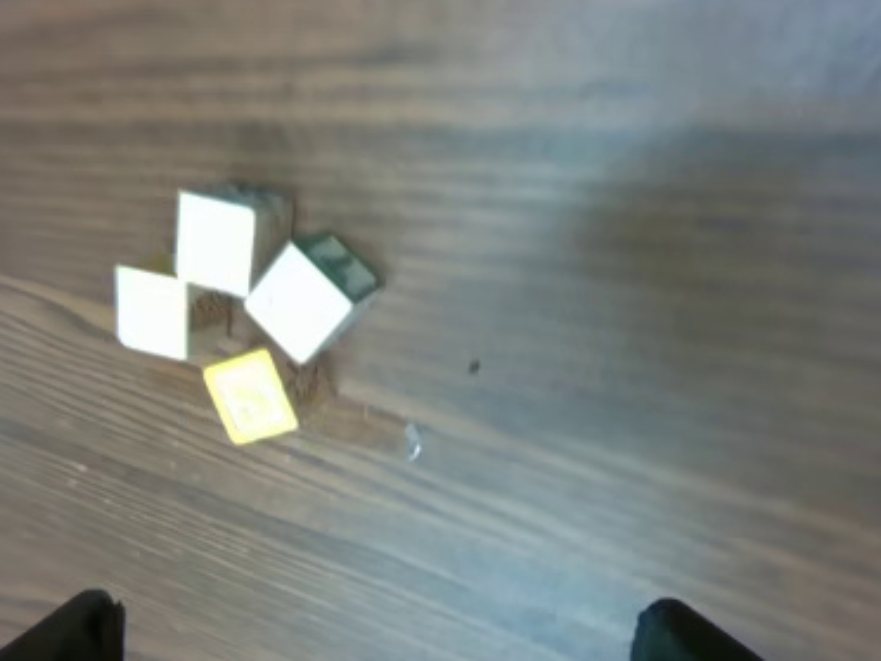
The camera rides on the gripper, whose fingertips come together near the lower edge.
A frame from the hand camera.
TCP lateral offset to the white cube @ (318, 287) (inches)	left: 1.1
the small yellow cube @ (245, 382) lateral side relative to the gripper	left
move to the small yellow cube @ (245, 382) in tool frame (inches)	left: 2.2, down: 2.0 and forward: 6.8
